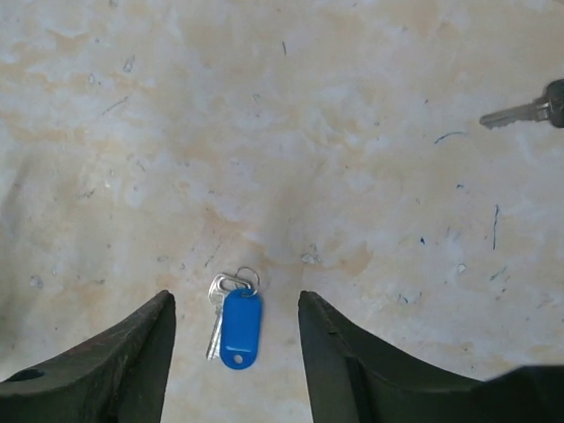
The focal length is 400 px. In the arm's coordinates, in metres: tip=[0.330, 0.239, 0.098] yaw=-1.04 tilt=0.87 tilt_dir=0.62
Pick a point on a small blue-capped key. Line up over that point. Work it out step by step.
Small blue-capped key: pixel (243, 305)
Spot straight below the gripper: (257, 276)
Error right in the picture ≈ -0.007 m
Error up in the picture ≈ -0.017 m
Picture right, in the arm's axes = (cos(yaw), sin(yaw)) = (cos(-1.04), sin(-1.04)) = (0.506, -0.862)
Picture up, in the arm's axes = (-sin(yaw), cos(yaw)) = (0.862, 0.506)
Move = error right × picture right + error up × picture up = -0.007 × (0.506, -0.862) + (-0.017) × (0.862, 0.506) = (-0.018, -0.003) m
New position = tip + move = (0.330, 0.239) + (-0.018, -0.003) = (0.312, 0.236) m
Length of the move = √((-0.018)² + (-0.003)²) = 0.018 m
Lined up already (within 0.02 m)? 0.018 < 0.02, so yes
